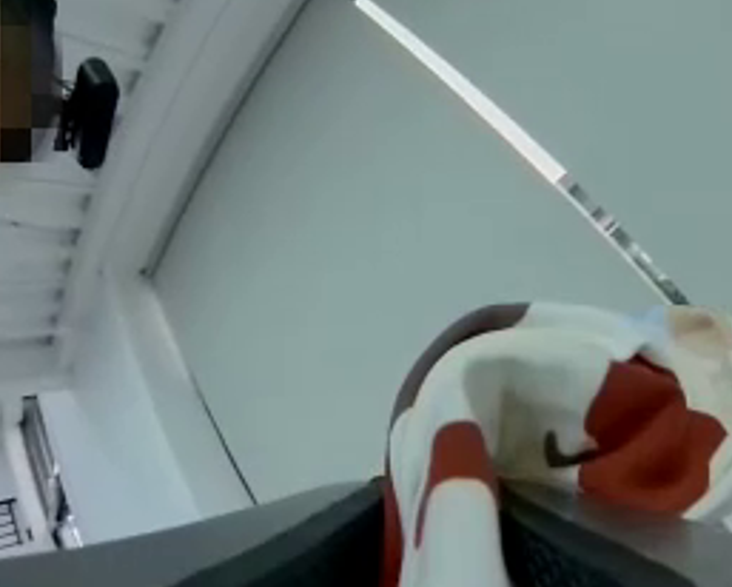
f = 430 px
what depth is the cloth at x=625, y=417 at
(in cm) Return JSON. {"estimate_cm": 10}
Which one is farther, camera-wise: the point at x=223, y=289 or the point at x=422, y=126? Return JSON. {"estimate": "point at x=223, y=289"}
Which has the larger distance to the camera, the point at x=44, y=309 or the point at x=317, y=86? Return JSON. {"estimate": "point at x=44, y=309"}
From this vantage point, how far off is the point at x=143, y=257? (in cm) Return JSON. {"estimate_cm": 269}
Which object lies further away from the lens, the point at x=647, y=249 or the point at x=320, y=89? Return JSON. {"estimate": "point at x=320, y=89"}
